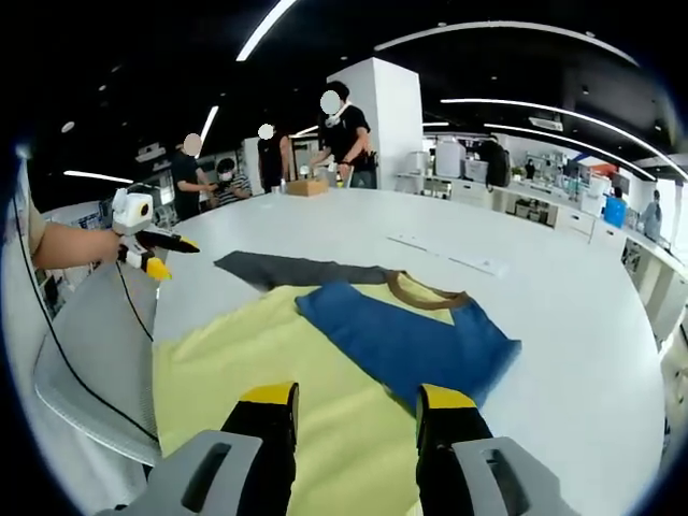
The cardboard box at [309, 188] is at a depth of 127 cm.
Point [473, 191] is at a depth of 200 cm.
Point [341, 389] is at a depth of 21 cm.
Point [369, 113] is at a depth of 255 cm.
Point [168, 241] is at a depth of 32 cm.
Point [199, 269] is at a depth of 51 cm.
